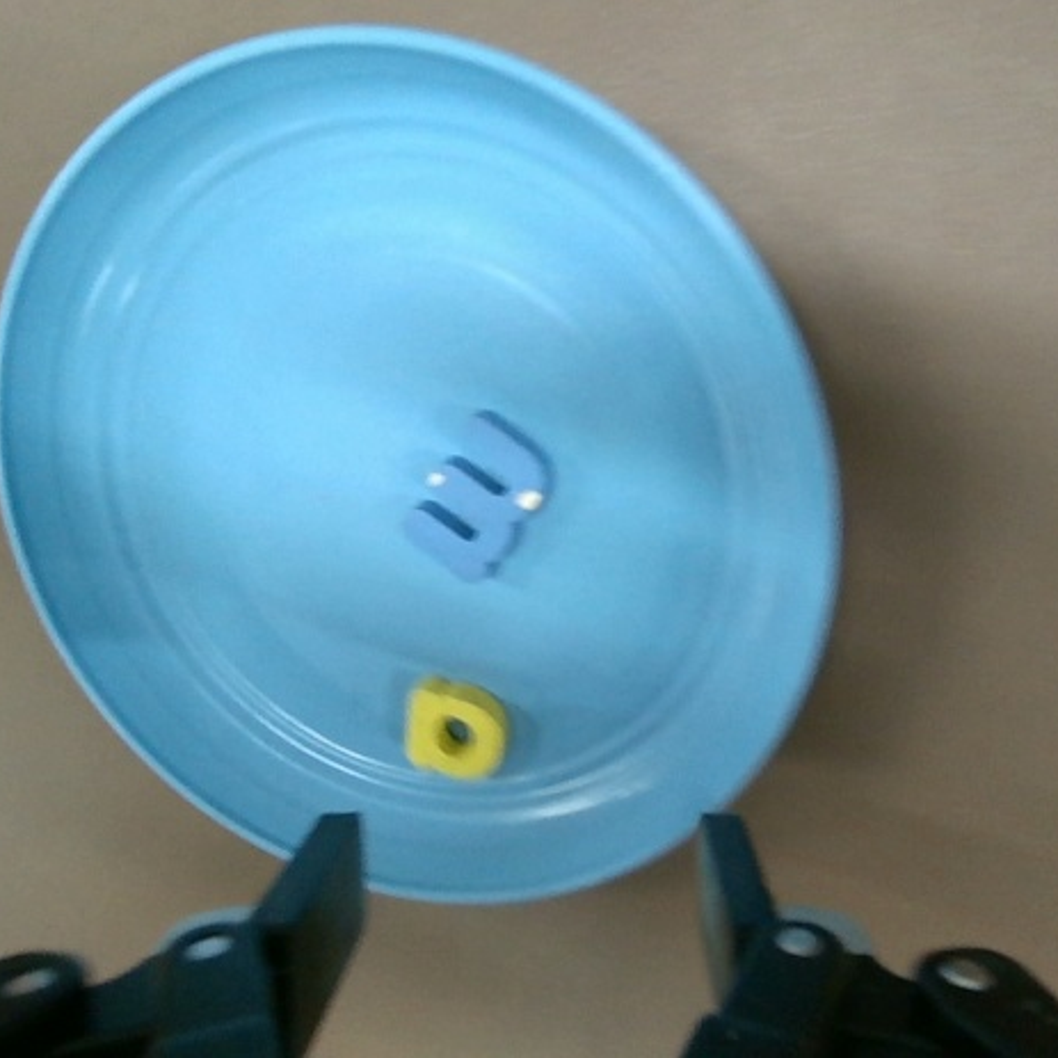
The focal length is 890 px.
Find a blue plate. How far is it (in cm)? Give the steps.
Pixel: (190, 261)
Endpoints: (89, 139), (740, 790)
Apparent size = sqrt((740 - 89)^2 + (790 - 139)^2) = 921 px
Real size: about 19.2 cm
Distance from the camera = focal length * real size / apparent size = 890 * 19.2 / 921 = 18.6 cm
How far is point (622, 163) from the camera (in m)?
0.163
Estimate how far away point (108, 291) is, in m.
0.200
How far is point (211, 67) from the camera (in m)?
0.170
